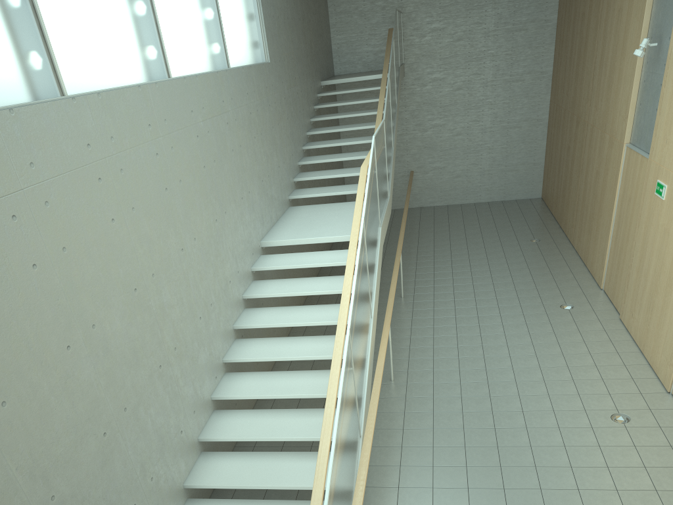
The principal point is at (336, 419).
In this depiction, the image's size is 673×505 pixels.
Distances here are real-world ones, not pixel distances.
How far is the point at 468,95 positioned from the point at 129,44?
10.3 metres

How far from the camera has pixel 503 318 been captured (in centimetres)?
812

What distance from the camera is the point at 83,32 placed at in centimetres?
366

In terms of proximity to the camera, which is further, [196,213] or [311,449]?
[311,449]

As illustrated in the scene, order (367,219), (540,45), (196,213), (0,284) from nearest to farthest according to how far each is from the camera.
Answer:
(0,284) < (196,213) < (367,219) < (540,45)

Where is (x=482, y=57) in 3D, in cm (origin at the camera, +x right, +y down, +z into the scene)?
(312, -777, 1198)

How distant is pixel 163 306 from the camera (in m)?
4.62

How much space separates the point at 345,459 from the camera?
13.6 feet

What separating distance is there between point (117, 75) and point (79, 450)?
274 centimetres

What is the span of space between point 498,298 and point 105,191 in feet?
21.0

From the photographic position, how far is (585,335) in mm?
7429

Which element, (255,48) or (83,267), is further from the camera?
(255,48)

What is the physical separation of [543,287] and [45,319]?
771cm

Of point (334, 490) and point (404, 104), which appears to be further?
point (404, 104)

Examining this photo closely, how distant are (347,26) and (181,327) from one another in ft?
34.6

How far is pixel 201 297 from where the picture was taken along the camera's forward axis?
5.36 metres

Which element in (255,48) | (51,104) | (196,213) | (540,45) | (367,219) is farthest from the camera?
(540,45)

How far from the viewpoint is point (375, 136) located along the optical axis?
6.45 metres

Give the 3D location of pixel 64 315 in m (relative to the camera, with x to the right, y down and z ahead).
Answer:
(-1.65, -0.63, 3.39)

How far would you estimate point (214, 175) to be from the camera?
571 cm

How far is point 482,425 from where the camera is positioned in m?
6.00

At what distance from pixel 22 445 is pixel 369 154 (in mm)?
5697

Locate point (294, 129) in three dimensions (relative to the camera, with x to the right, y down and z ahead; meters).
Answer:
(-0.67, -4.65, 8.97)
